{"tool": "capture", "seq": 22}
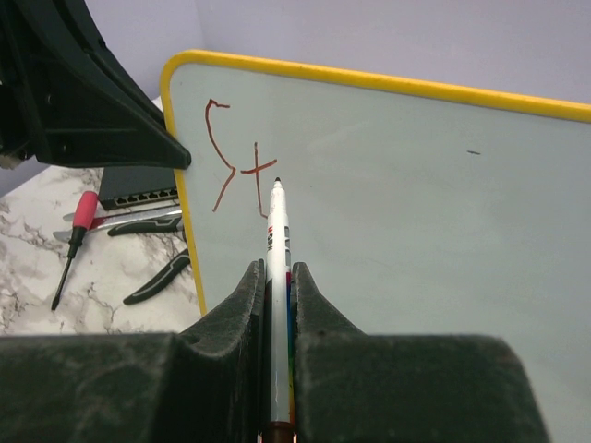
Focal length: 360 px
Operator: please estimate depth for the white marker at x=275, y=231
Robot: roughly 0.164 m
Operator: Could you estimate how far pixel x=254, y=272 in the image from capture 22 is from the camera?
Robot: roughly 0.131 m
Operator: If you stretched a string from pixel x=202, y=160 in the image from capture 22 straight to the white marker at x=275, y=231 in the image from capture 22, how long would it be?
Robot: roughly 0.098 m
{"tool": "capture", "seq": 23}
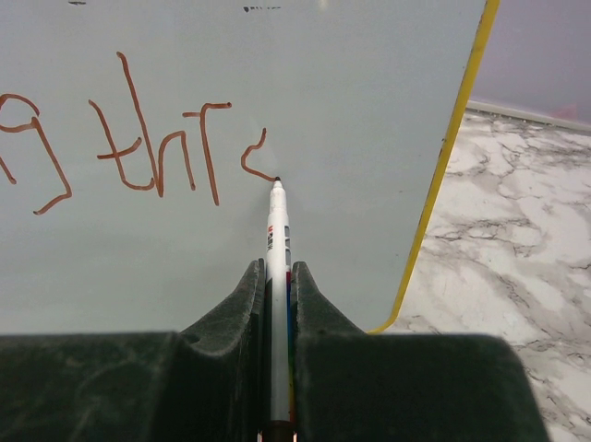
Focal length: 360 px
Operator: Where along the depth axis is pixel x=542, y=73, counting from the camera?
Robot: roughly 0.512 m
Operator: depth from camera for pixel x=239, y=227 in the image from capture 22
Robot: roughly 0.258 m
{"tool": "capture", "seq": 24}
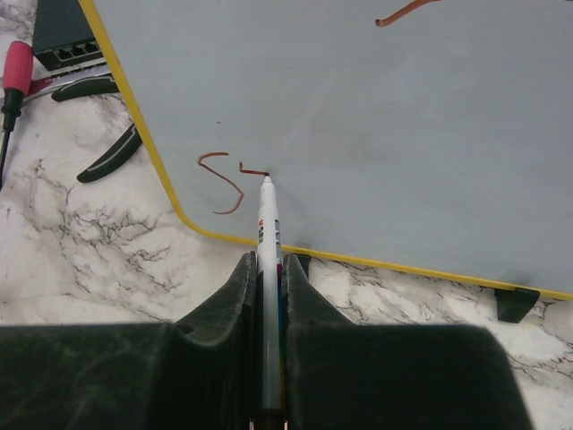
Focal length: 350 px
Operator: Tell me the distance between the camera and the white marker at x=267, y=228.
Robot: roughly 0.155 m
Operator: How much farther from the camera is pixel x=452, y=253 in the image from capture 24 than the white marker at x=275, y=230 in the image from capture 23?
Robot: 0.056 m
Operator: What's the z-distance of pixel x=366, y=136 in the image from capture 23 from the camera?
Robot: roughly 0.189 m
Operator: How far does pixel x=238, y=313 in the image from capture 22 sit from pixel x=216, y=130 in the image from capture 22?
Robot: roughly 0.154 m
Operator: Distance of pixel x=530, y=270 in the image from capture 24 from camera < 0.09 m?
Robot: no
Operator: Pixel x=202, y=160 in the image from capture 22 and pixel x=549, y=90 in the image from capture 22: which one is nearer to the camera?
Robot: pixel x=202, y=160 in the image from capture 22
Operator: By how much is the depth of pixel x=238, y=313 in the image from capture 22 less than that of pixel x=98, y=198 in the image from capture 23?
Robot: 0.096 m
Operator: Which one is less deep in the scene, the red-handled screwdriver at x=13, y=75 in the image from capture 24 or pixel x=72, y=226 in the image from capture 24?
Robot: pixel x=72, y=226 in the image from capture 24
